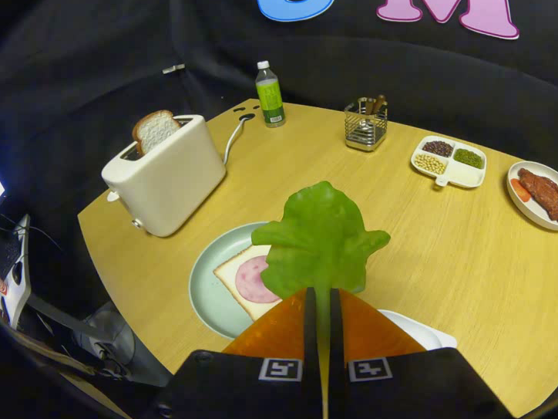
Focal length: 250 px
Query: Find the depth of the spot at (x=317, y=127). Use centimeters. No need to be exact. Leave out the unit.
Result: 64
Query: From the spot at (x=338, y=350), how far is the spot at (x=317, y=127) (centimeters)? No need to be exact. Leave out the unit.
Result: 64
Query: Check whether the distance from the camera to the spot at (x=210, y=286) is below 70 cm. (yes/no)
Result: yes
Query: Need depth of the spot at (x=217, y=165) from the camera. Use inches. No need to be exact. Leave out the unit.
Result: 20
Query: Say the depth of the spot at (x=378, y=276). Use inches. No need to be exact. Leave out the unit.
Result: 12
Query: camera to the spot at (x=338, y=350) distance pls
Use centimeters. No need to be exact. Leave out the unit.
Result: 8
